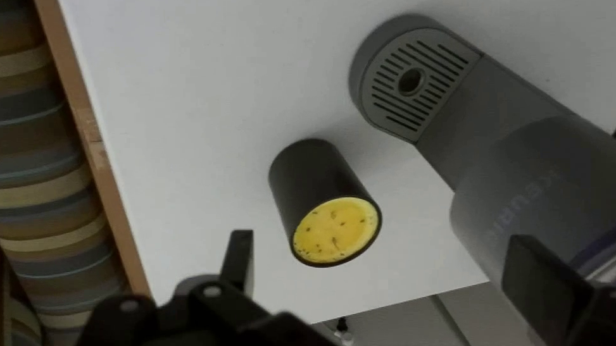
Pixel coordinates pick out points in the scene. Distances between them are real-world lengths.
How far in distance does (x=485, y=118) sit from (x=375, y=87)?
103 mm

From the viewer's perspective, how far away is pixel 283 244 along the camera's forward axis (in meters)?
0.568

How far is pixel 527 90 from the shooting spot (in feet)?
1.326

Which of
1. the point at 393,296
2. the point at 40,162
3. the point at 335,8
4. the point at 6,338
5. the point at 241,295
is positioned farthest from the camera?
the point at 393,296

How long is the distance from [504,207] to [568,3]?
32.9 centimetres

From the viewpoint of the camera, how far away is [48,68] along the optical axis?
1.458 ft

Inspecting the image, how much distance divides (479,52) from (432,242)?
0.286m

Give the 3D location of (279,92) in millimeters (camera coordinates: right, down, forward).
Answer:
(-27, -77, 449)

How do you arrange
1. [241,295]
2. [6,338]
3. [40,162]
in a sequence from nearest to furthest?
[241,295]
[40,162]
[6,338]

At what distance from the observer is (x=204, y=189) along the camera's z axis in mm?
488

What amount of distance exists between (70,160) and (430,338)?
80.9 centimetres

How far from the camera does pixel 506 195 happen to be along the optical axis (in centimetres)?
26.4

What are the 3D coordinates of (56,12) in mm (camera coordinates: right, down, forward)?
(-206, -131, 381)

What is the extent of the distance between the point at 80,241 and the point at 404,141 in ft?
1.298

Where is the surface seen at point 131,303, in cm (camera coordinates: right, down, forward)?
(-4.0, 3.0, 10.4)

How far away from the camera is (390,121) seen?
470 mm

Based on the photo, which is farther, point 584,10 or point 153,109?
point 584,10

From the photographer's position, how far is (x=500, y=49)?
0.494 m

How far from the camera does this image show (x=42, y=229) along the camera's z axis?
0.512 meters

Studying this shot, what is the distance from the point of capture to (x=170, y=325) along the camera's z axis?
0.355 ft

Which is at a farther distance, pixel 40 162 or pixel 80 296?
pixel 80 296

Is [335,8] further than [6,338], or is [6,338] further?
[6,338]

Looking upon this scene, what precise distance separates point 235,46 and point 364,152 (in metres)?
0.190
